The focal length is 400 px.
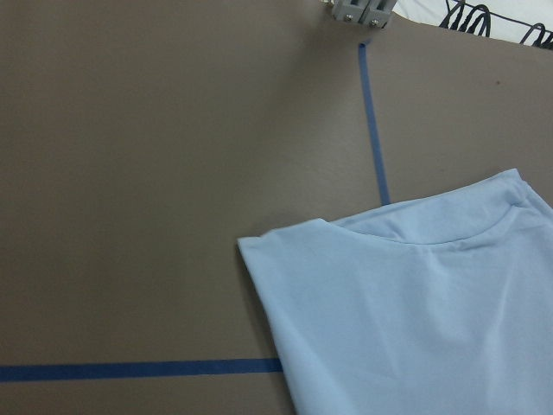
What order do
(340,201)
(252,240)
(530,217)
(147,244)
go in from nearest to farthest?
(147,244) < (252,240) < (340,201) < (530,217)

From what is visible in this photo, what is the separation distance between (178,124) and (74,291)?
0.169 metres

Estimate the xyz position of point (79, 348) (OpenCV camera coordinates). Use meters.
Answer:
(-0.139, 0.098, 0.283)

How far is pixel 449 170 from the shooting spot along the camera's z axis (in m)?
0.430

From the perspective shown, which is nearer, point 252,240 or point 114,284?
point 114,284

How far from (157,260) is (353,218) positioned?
18.0 cm

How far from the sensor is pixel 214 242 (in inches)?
13.25

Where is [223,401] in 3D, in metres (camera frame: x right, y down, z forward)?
(-0.039, 0.139, 0.291)

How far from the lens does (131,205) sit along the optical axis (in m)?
0.332

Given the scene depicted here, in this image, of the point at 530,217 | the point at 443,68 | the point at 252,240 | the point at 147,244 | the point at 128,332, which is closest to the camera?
the point at 128,332

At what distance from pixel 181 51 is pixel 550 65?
1.635ft

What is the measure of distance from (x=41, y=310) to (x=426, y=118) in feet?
1.354

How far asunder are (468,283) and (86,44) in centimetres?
42.8

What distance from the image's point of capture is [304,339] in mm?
323

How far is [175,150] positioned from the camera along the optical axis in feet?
1.185

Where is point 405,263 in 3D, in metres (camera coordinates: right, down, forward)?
(0.119, 0.050, 0.373)

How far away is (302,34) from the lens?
456 millimetres

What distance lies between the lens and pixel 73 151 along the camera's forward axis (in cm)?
33.8

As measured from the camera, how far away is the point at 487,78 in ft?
1.661

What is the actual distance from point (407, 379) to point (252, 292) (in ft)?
0.479

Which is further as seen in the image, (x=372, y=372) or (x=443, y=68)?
(x=443, y=68)

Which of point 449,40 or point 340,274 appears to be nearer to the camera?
point 340,274

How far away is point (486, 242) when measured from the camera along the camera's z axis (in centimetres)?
40.4
